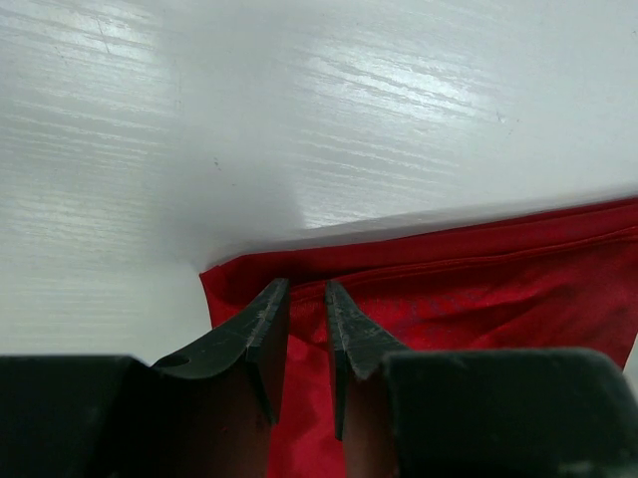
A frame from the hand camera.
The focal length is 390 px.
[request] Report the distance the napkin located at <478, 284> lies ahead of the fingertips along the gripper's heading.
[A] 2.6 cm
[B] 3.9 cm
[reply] [A] 2.6 cm
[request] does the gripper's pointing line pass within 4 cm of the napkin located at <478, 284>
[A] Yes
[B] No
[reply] [B] No
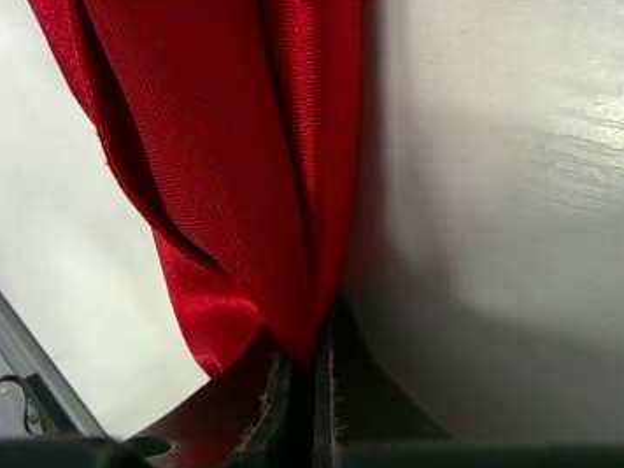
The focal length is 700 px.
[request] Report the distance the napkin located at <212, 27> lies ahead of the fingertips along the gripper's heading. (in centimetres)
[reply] 1.2 cm.
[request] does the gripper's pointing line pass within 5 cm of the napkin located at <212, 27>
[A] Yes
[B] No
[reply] [B] No
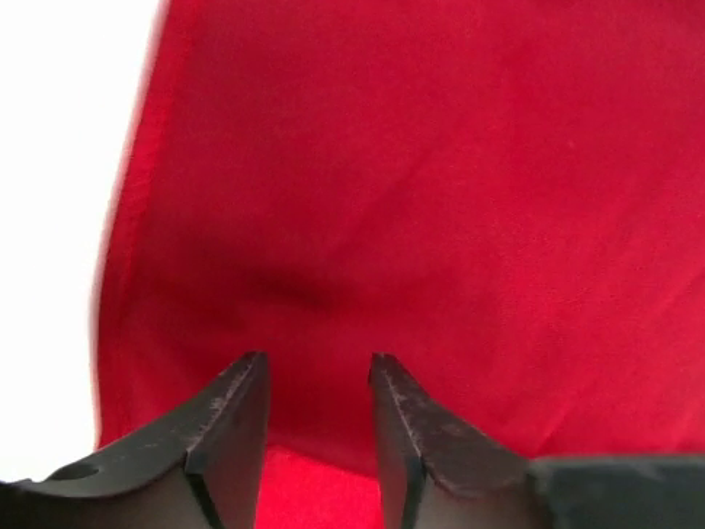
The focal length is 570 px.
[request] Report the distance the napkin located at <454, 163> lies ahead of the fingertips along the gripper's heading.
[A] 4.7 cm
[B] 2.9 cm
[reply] [A] 4.7 cm
